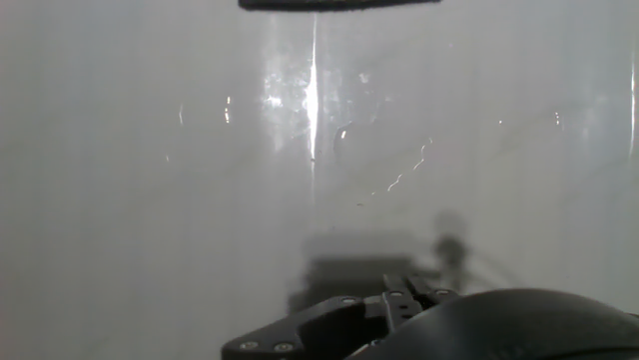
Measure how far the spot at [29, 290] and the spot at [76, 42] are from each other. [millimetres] As the crow flies, the spot at [29, 290] to the spot at [76, 42] is 234 mm.
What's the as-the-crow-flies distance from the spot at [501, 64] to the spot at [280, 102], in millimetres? The vector from the spot at [501, 64] to the spot at [280, 102] has a length of 214 mm.
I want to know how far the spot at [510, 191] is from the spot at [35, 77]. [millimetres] The spot at [510, 191] and the spot at [35, 77] sit about 458 mm from each other.
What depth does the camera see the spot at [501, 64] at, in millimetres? The distance between the camera and the spot at [501, 64] comes out to 431 mm.
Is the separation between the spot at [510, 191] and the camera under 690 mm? Yes.
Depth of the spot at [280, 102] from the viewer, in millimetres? From the viewpoint of this photo, the spot at [280, 102] is 427 mm away.
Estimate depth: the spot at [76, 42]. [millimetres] Relative to the camera, the spot at [76, 42] sits at a depth of 419 mm.
